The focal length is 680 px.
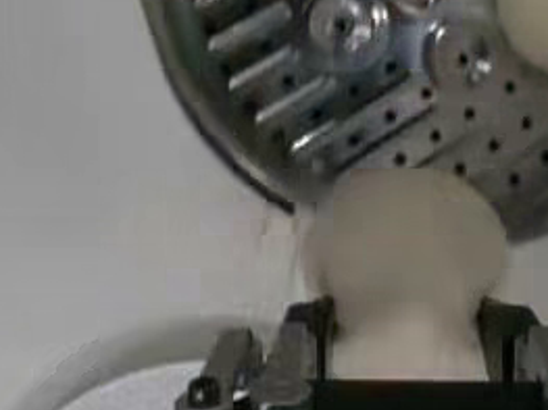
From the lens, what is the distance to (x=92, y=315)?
50.3 centimetres

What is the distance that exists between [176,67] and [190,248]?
8.91 inches

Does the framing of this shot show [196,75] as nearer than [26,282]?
Yes

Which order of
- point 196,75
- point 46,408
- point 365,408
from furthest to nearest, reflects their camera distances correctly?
point 46,408, point 196,75, point 365,408

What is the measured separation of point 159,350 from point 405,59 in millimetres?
272

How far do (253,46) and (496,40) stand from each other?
0.14 m

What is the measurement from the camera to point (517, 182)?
1.243 feet

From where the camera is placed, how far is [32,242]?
19.76 inches

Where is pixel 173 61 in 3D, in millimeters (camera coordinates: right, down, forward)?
(-42, -63, 302)

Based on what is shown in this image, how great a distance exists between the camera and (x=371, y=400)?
16.0 cm

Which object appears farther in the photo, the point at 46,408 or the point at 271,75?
the point at 46,408

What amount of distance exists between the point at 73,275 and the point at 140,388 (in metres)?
0.09

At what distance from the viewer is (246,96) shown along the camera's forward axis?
365 millimetres

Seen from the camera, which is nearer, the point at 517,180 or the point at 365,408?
the point at 365,408

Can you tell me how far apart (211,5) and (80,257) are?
0.729 feet

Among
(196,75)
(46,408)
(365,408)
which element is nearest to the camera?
(365,408)

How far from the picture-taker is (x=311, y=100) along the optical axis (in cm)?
36.9

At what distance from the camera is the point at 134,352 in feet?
1.66

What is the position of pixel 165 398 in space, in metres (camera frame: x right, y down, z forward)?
(-0.071, 0.130, 0.488)

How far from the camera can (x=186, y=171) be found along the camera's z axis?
0.51 metres

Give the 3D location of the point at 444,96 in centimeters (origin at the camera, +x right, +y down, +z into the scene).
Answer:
(9.7, -6.1, 37.5)

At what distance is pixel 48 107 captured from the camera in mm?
505

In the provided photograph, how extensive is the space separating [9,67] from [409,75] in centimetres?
29.2
